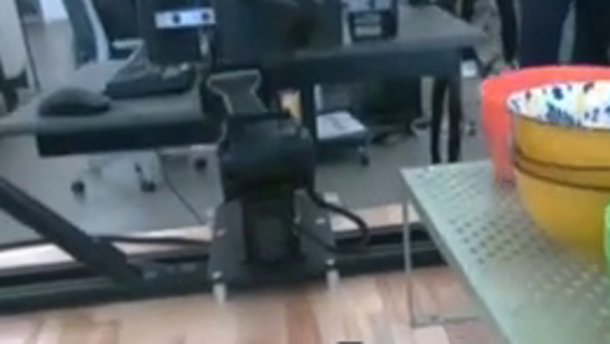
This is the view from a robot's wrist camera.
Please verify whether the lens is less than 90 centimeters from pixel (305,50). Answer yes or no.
yes

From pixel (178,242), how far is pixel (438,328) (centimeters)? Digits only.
31.0

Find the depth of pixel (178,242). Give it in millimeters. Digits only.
811

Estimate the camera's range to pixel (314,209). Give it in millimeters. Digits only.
774

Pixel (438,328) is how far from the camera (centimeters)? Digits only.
63.1

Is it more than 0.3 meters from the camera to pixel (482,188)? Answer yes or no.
yes

